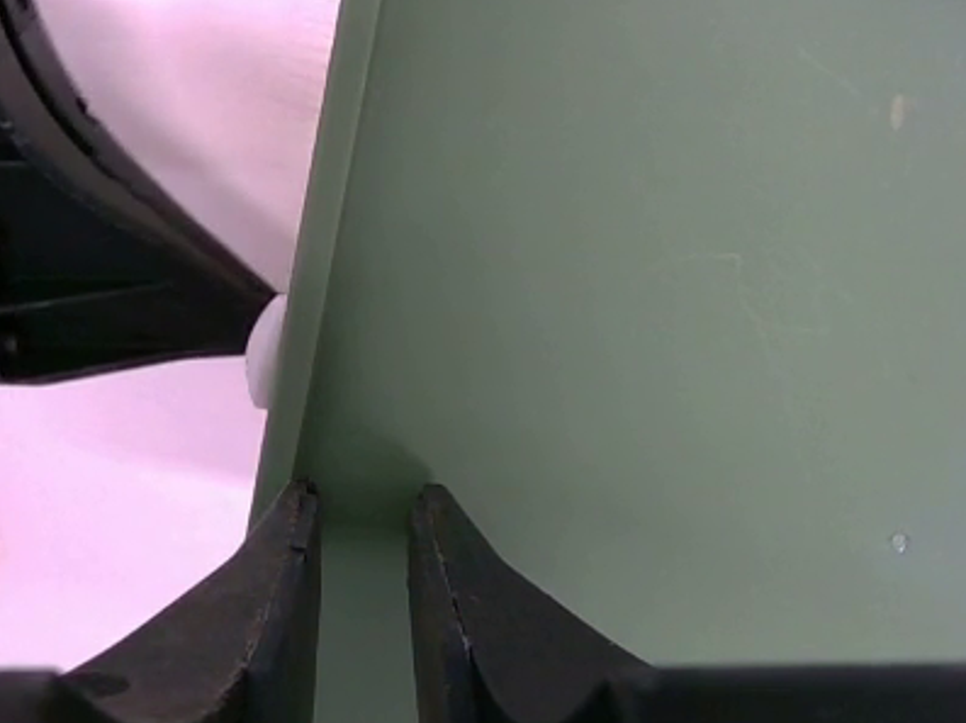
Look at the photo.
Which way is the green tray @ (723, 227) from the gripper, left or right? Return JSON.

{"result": "right"}

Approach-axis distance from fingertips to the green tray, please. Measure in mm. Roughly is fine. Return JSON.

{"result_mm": 22}

